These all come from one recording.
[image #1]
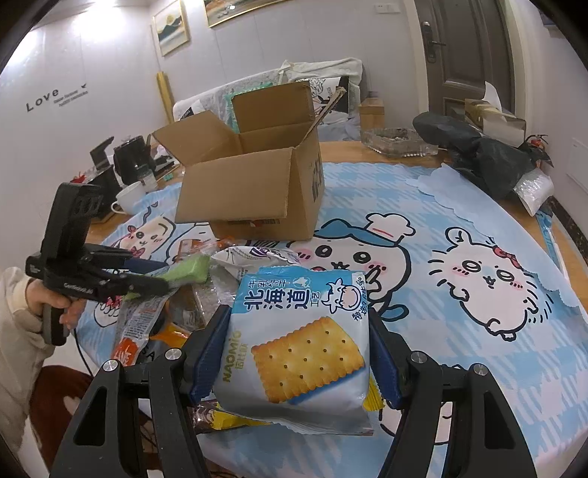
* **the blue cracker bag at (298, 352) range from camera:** 8.6 centimeters
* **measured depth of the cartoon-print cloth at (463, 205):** 28.0 centimeters
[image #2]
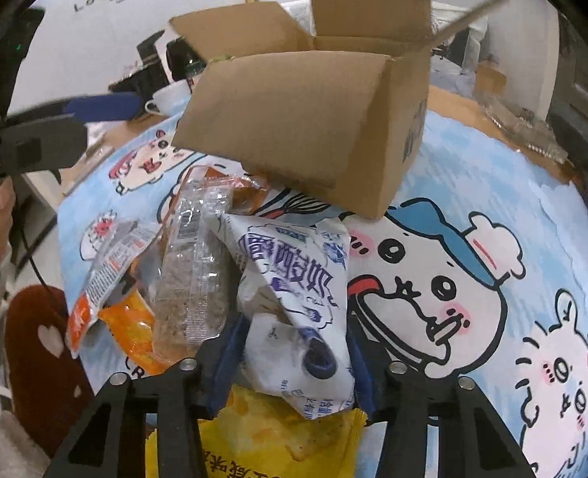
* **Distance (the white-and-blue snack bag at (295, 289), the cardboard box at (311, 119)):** 7.1 centimeters
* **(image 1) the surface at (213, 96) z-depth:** 164.3 centimeters
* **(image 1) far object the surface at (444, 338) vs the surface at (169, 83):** the surface at (169, 83)
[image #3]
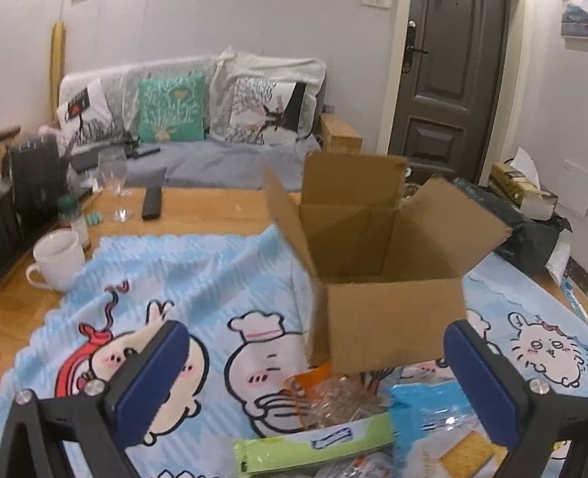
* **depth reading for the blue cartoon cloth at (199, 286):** 37.1 centimeters
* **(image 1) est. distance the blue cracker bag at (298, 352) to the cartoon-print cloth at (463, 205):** 33.6 centimeters
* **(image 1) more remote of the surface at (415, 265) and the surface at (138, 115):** the surface at (138, 115)
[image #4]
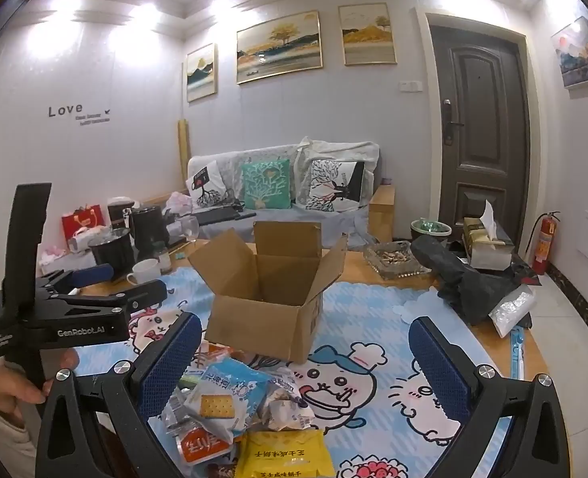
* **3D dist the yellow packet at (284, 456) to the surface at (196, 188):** 224.8 centimeters
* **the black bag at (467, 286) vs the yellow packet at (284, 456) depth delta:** 17.9 centimeters
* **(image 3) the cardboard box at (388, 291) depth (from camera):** 23.8 centimeters
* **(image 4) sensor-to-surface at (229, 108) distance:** 201.1 centimeters
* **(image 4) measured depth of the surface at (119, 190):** 169.8 centimeters
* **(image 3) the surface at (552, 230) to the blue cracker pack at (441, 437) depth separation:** 27.4 centimeters
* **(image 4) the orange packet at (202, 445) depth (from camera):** 19.4 centimeters
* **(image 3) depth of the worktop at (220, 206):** 61.3 centimeters
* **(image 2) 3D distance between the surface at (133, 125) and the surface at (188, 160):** 40.8 centimeters
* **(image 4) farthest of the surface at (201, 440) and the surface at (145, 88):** the surface at (145, 88)
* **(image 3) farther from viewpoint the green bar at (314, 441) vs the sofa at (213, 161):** the sofa
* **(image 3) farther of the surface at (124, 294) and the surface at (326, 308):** the surface at (124, 294)
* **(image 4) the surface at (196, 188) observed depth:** 212.5 centimeters
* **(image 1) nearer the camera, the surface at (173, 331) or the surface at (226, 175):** the surface at (173, 331)
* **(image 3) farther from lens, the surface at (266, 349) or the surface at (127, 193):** the surface at (127, 193)
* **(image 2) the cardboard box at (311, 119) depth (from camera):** 9.4 centimeters
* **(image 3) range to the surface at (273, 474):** 18.2 centimeters
